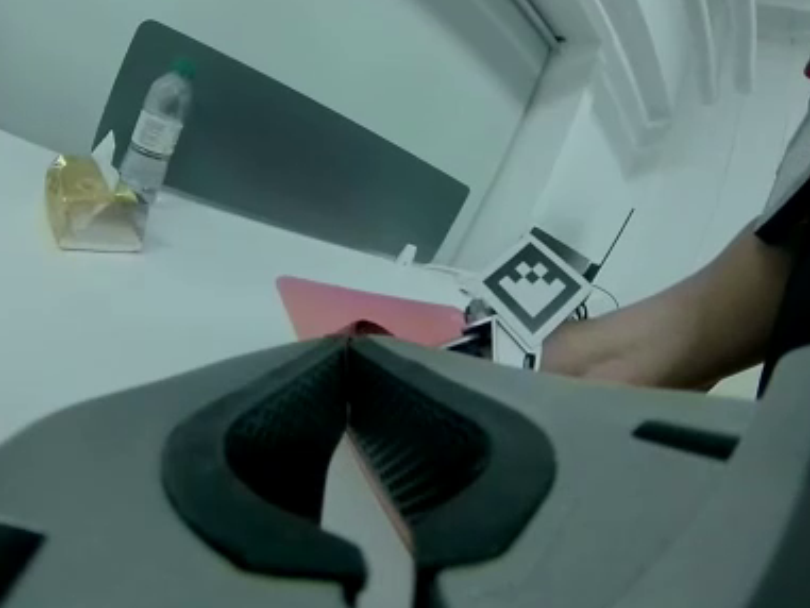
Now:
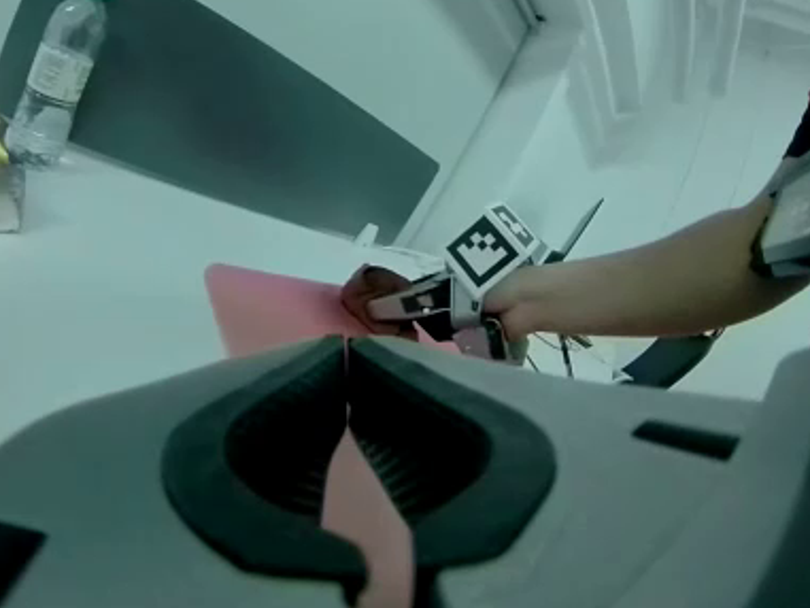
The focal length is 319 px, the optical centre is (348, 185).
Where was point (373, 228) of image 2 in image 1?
[411, 248]
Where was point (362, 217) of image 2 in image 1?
[402, 239]
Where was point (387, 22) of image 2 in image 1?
[414, 63]
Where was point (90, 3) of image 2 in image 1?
[179, 80]
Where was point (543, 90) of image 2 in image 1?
[568, 107]
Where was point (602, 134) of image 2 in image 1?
[636, 144]
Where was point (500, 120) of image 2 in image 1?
[529, 140]
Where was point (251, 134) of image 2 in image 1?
[306, 173]
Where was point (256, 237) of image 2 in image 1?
[313, 257]
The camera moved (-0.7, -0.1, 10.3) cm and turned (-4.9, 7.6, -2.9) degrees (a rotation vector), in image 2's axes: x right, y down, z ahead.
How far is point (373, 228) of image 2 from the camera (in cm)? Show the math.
Match in image 1: (411, 248)
Lens distortion: small
Corrected for the turn = (411, 248) rotated by (4.9, -7.6, 2.9) degrees = (365, 221)
Parallax in x = 365 - 373 = -8 px, too small to triangulate
Depth ~ 71.4 cm
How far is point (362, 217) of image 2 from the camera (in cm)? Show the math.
Match in image 1: (402, 239)
Lens distortion: small
Corrected for the turn = (402, 239) rotated by (4.9, -7.6, 2.9) degrees = (357, 212)
Parallax in x = 357 - 362 = -5 px, too small to triangulate
Depth ~ 68.9 cm
